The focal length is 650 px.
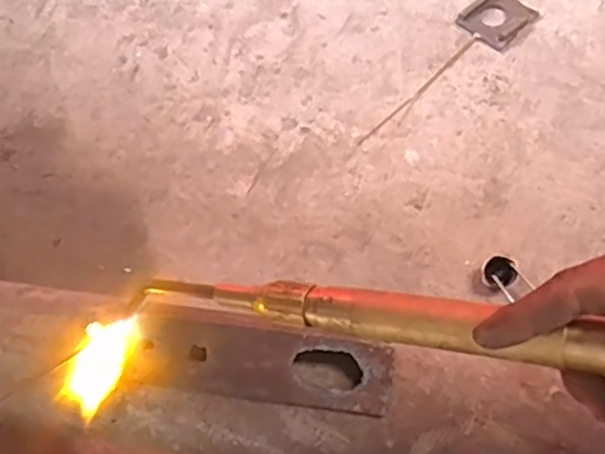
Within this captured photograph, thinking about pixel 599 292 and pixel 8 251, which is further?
pixel 8 251

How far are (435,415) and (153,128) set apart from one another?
584 mm

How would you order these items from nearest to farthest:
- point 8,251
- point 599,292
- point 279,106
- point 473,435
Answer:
1. point 599,292
2. point 473,435
3. point 8,251
4. point 279,106

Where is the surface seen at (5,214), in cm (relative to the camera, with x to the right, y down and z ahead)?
(-37.5, -1.6, 81.9)

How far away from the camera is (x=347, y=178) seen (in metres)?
0.82

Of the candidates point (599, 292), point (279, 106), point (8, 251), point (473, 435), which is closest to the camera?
point (599, 292)

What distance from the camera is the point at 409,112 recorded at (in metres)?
0.86

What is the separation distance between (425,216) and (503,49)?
0.30m

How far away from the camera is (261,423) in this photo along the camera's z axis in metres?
0.46

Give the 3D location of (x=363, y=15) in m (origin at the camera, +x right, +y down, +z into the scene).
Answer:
(0.089, -0.311, 0.956)

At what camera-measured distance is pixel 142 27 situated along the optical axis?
964mm

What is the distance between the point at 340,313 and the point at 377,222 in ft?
1.49

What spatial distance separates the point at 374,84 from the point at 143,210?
35.6 cm

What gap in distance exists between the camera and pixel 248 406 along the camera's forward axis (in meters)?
0.46

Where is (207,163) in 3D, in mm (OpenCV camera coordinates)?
(-124, -82, 843)

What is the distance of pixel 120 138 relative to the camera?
87.1 centimetres

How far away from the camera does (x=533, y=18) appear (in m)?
0.94

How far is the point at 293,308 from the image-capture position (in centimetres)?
36.2

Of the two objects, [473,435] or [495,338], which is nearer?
[495,338]

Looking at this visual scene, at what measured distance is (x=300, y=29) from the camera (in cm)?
94.6

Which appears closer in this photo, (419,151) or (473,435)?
(473,435)

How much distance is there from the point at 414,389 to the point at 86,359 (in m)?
0.24

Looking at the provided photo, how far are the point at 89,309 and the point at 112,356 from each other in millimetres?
48
